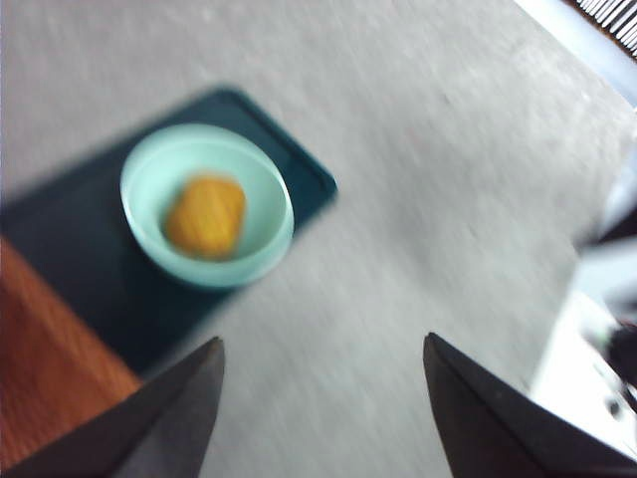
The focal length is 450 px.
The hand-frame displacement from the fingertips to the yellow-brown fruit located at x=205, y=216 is 9.3 centimeters left, 3.4 centimeters down and 22.6 centimeters forward.
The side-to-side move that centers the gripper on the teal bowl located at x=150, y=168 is 13.8 centimeters left.
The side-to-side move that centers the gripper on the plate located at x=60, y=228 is 19.9 centimeters left.
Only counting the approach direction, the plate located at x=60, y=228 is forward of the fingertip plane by 21.6 centimeters.
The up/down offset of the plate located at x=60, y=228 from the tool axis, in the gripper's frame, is 4.0 centimeters down.
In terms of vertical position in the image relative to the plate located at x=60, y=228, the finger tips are further down.
